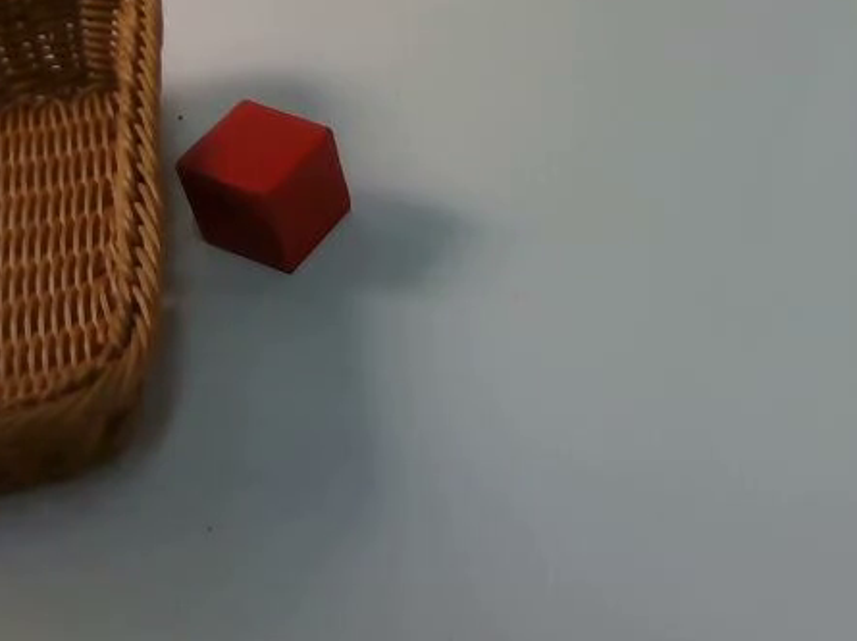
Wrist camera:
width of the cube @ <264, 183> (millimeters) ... 78
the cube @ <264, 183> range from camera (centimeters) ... 50.3
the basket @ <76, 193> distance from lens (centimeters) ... 54.9
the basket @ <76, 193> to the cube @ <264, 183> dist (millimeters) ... 109
